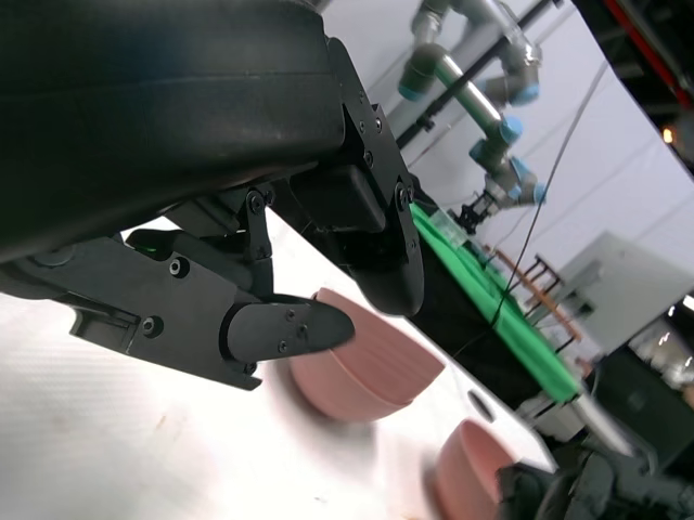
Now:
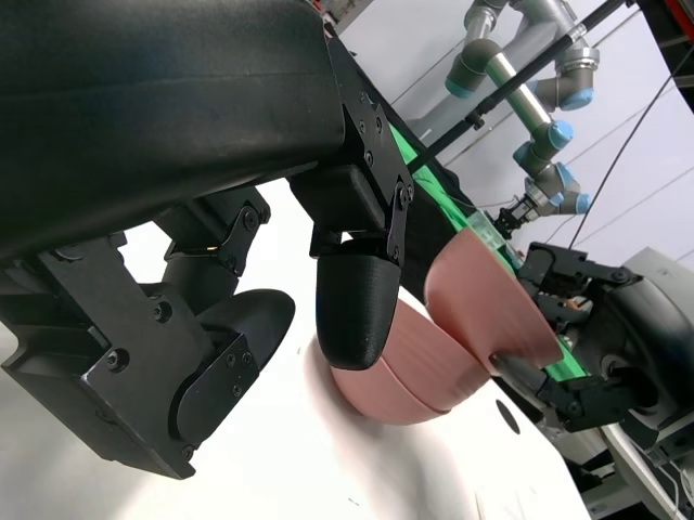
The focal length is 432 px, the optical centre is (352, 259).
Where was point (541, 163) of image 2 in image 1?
[496, 158]
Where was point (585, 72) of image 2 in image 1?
[530, 69]
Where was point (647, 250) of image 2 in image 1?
[606, 235]
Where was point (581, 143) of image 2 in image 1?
[534, 137]
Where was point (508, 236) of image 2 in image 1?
[472, 232]
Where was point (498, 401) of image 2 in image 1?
[470, 392]
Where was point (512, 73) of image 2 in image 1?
[459, 74]
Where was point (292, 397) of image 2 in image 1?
[253, 403]
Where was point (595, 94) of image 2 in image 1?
[541, 90]
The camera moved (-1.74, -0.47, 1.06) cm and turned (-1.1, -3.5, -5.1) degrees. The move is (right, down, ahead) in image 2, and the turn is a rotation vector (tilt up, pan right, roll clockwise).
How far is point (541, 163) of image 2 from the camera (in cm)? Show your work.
In image 1: (496, 158)
Lens distortion: small
Without the rotation = (496, 158) rotated by (1.1, 3.5, 5.1) degrees = (536, 162)
Disparity in x = 536 - 541 = -5 px, too small to triangulate
Depth ≈ 137.6 cm
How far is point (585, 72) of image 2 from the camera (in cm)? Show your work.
In image 1: (530, 69)
Lens distortion: small
Without the rotation = (530, 69) rotated by (1.1, 3.5, 5.1) degrees = (581, 72)
Disparity in x = 581 - 585 = -4 px, too small to triangulate
Depth ≈ 166.4 cm
